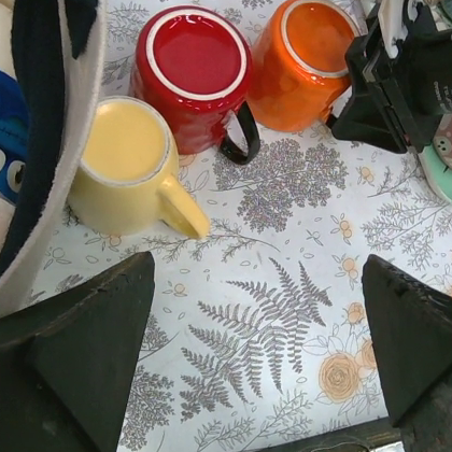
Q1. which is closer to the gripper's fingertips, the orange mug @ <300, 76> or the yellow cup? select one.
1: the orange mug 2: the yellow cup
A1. 2

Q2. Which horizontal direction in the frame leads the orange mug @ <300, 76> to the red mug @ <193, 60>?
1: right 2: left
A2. 2

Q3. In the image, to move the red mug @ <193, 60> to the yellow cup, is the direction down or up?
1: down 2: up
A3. 1

